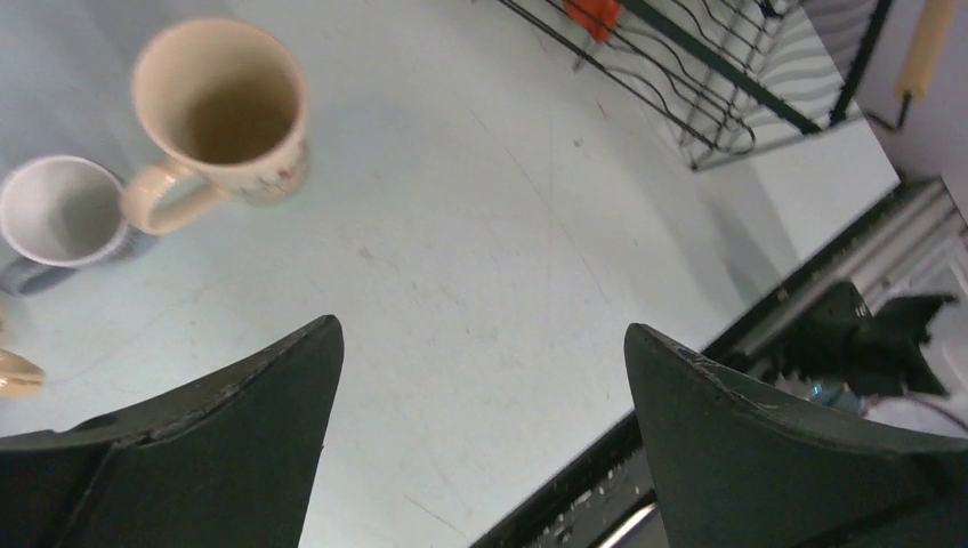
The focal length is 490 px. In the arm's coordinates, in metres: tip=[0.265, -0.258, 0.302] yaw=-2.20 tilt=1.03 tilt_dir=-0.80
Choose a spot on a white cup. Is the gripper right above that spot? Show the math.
White cup: pixel (69, 233)
Going straight down, the gripper lands at: (396, 336)
Error right in the picture ≈ -0.226 m
Error up in the picture ≈ 0.071 m
Picture right, in the arm's axes = (cos(yaw), sin(yaw)) = (cos(-2.20), sin(-2.20)) = (-0.589, -0.808)
Picture up, in the arm's axes = (-sin(yaw), cos(yaw)) = (0.808, -0.589)
Move = error right × picture right + error up × picture up = -0.226 × (-0.589, -0.808) + 0.071 × (0.808, -0.589) = (0.190, 0.141) m
Goal = tip + move = (0.265, -0.258) + (0.190, 0.141) = (0.455, -0.117) m
Length of the move = √(0.190² + 0.141²) = 0.237 m
Lined up (within 0.02 m)? 0.237 ≥ 0.02, so no
